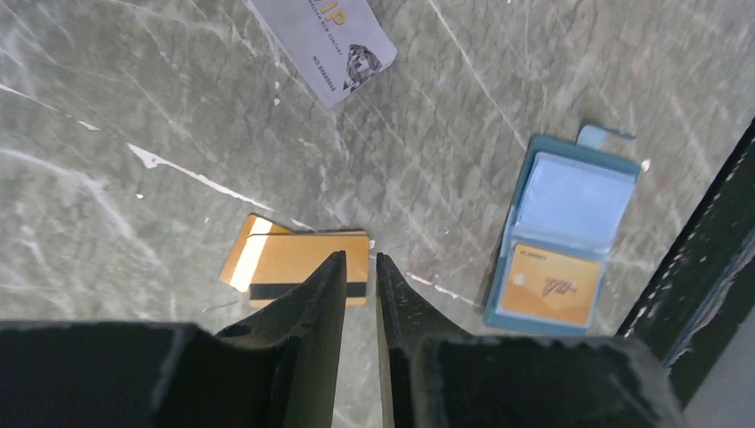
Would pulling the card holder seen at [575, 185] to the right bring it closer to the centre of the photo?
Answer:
No
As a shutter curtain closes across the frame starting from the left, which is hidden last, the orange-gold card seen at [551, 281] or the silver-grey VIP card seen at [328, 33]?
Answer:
The orange-gold card
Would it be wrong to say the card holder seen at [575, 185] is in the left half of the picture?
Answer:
Yes
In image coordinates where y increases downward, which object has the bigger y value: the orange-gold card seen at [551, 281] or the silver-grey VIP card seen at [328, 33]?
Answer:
The orange-gold card
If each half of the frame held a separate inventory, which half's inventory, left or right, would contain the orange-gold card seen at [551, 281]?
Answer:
Right
